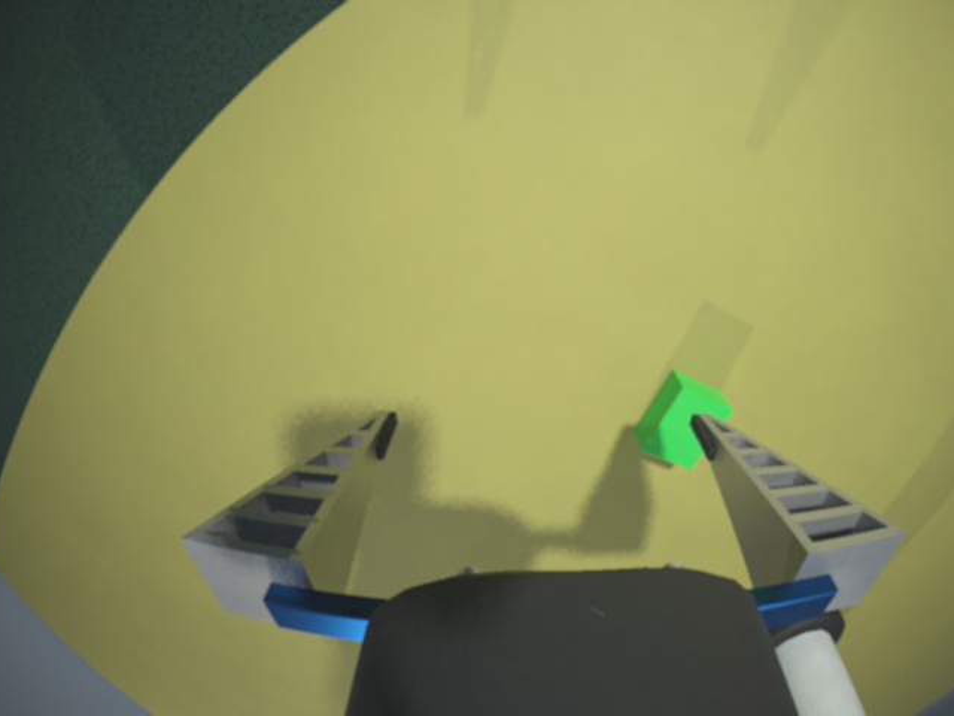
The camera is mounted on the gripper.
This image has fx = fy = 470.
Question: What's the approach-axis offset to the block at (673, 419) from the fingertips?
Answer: Approx. 3.1 cm.

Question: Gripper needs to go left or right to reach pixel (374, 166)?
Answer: Left.

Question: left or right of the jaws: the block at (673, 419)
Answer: Right.

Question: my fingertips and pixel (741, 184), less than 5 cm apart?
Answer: No.

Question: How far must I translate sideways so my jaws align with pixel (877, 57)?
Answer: 15.1 cm to the right.

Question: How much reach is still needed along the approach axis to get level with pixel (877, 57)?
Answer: Approx. 5.3 cm.

